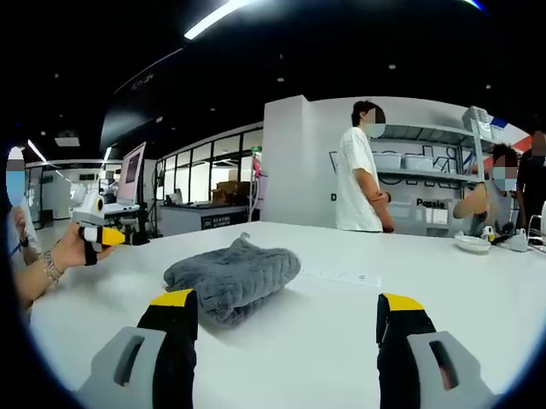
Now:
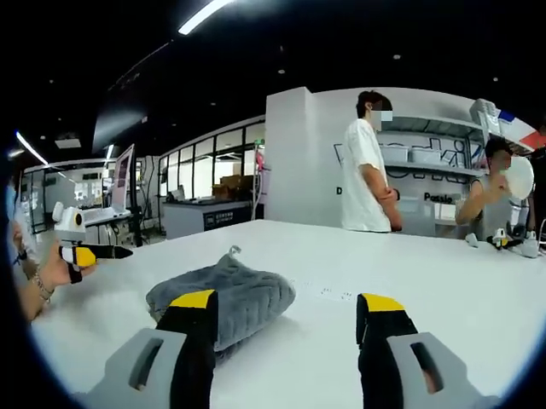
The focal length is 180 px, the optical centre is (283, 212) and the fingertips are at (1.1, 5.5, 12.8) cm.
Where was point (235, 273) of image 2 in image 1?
[247, 252]
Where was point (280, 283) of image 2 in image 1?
[289, 253]
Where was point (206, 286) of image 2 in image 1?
[225, 261]
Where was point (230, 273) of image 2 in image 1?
[243, 251]
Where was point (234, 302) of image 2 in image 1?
[251, 266]
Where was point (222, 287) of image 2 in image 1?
[238, 261]
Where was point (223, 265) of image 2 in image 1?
[236, 246]
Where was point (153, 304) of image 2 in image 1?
[173, 278]
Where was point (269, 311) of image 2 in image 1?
[281, 275]
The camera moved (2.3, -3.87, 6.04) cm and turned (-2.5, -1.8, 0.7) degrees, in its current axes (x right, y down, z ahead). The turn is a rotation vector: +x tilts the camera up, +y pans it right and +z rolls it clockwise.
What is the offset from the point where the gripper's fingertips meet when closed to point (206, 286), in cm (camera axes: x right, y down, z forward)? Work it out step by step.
Same point in image 1: (225, 261)
Lens distortion: too large to triangulate
Estimated depth: about 23.9 cm
Right of the camera: about -11.6 cm
Down from the camera: about 11.2 cm
Offset = (right, down, depth) - fingertips = (-11.6, 11.2, 23.9) - (1.1, 5.5, 12.8) = (-12.7, 5.7, 11.1) cm
Between the fingers? no
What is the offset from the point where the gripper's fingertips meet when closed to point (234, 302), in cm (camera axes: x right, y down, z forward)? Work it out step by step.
Same point in image 1: (251, 266)
Lens distortion: too large to triangulate
Estimated depth: about 18.9 cm
Right of the camera: about -5.8 cm
Down from the camera: about 10.6 cm
Offset = (right, down, depth) - fingertips = (-5.8, 10.6, 18.9) - (1.1, 5.5, 12.8) = (-6.9, 5.1, 6.1) cm
Between the fingers? no
